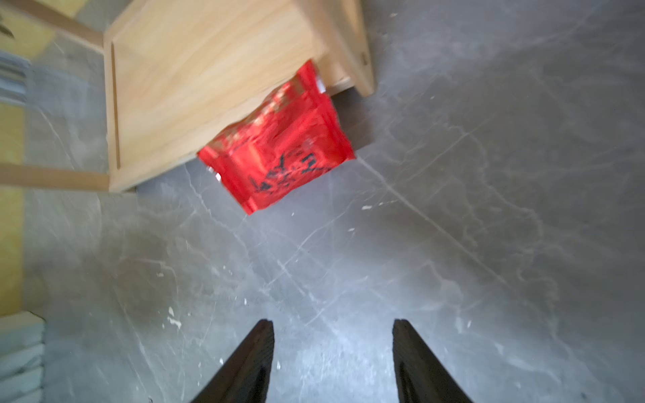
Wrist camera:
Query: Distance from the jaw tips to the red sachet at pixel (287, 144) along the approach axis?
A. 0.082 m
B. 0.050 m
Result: A
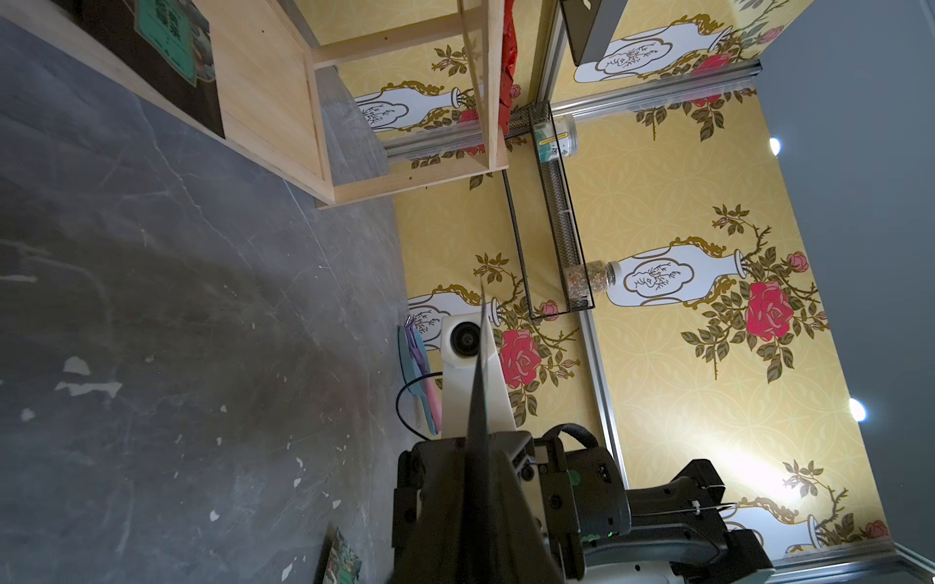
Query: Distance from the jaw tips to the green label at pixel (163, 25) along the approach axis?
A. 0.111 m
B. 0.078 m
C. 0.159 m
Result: C
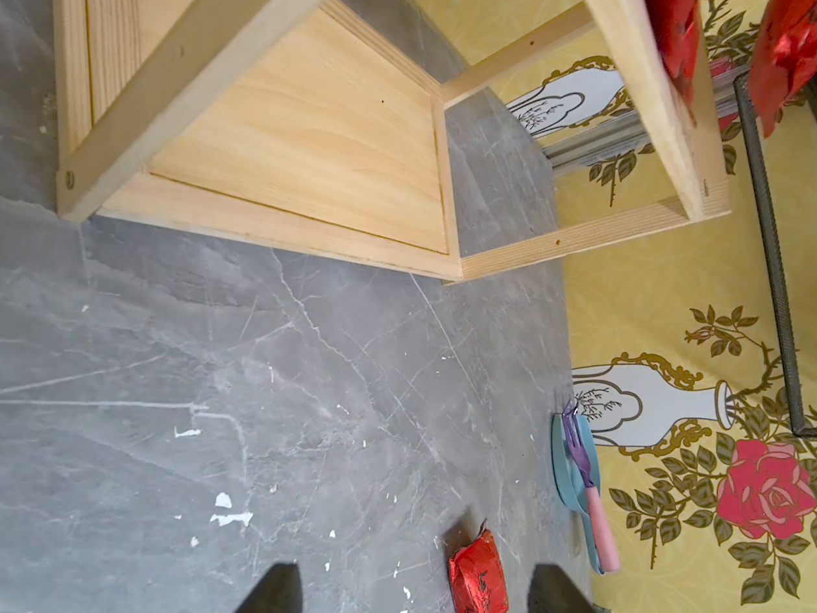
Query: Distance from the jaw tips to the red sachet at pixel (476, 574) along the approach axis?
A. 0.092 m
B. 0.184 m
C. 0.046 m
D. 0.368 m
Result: B
